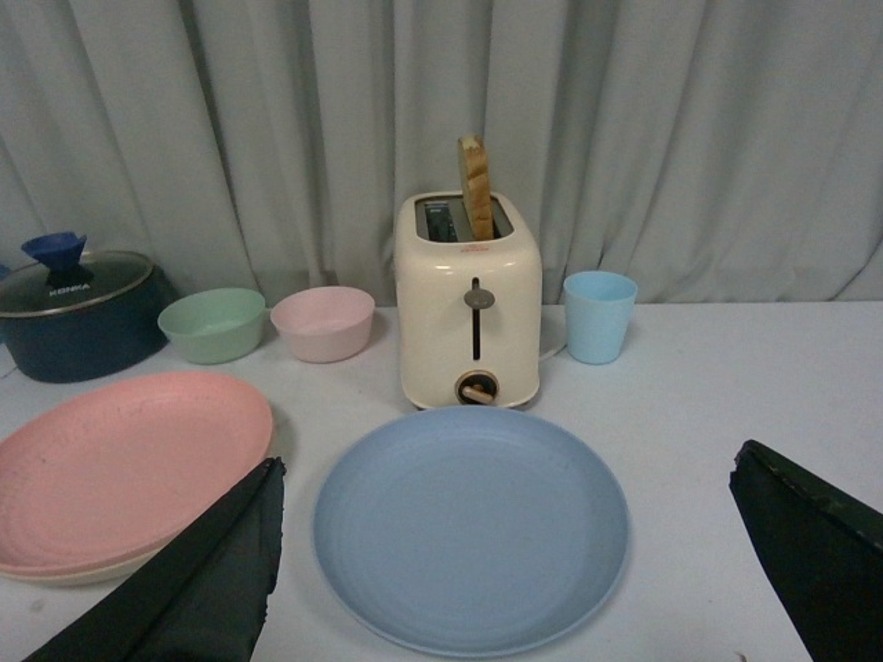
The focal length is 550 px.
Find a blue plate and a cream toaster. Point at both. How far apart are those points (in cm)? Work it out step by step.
Blue plate: pixel (471, 524), depth: about 41.1 cm
Cream toaster: pixel (467, 293), depth: about 44.7 cm
Offset in the image plane: about 17.6 cm
Depth offset = 44.7 - 41.1 = 3.6 cm
Straight-line distance = sqrt(offset in the image plane^2 + depth offset^2) = sqrt(17.6^2 + 3.6^2) = 18.0 cm
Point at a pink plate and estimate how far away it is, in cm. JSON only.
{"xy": [105, 476], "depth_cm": 46.3}
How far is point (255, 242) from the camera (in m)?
0.68
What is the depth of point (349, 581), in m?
0.36
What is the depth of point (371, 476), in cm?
44.7
